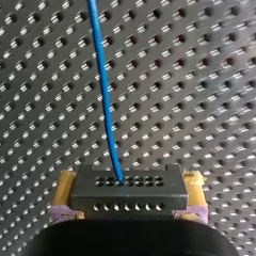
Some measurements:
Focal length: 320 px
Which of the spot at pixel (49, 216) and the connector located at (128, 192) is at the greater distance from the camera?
spot at pixel (49, 216)

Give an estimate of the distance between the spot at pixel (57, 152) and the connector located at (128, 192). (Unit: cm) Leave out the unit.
22.4

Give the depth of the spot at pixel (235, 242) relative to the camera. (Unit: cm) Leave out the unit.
35.5

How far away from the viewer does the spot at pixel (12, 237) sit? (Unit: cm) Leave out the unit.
38.4

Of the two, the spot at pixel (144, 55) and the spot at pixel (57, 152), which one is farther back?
spot at pixel (57, 152)

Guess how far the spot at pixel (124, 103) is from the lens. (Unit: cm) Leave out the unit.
29.5

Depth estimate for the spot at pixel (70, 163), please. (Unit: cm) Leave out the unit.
32.9

